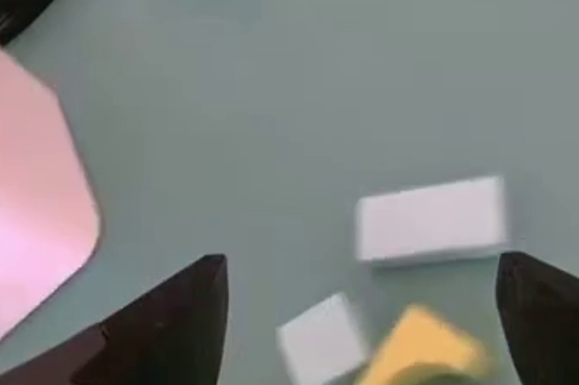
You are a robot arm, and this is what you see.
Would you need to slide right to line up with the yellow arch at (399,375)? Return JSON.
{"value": true}
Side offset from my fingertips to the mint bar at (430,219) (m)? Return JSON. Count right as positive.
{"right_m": 0.040}
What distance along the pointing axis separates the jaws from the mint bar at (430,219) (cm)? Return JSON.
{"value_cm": 11.4}
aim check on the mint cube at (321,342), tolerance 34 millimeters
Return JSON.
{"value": false}
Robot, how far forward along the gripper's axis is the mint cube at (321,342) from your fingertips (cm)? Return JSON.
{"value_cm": 8.3}
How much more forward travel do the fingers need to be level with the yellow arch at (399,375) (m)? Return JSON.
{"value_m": 0.065}
